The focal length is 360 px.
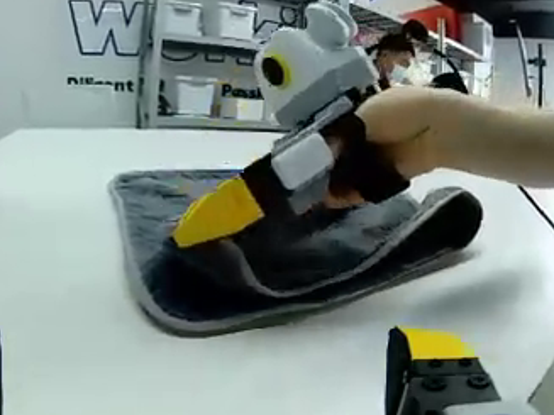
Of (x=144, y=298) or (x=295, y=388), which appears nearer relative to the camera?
(x=295, y=388)

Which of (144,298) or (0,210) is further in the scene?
(0,210)

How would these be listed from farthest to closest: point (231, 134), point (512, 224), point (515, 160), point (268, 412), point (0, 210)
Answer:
point (231, 134)
point (512, 224)
point (0, 210)
point (515, 160)
point (268, 412)

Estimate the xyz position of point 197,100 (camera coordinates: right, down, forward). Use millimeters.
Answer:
(-606, -825, 2637)

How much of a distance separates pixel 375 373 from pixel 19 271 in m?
0.25

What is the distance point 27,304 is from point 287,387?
0.544 feet

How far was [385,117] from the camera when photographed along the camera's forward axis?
22.7 cm

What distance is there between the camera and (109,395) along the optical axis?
0.451 ft

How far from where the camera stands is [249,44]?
2465mm

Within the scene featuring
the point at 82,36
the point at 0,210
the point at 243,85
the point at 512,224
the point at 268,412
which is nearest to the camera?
the point at 268,412

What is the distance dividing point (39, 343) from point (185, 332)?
85mm

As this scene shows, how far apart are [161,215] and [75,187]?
19.1 cm

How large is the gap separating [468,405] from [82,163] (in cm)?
65.0

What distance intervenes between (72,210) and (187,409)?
29.1 centimetres

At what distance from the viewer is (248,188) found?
196 millimetres

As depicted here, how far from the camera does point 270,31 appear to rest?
134.31 inches

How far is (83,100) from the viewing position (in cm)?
254.6

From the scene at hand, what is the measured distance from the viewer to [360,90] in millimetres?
237

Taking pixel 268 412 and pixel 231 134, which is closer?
pixel 268 412

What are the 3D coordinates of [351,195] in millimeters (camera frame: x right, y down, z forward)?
(54, -8, 256)

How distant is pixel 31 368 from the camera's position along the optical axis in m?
0.14

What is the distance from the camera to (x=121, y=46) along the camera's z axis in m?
2.60

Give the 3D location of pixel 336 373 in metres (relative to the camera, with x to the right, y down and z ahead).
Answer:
(0.035, 0.090, 0.178)
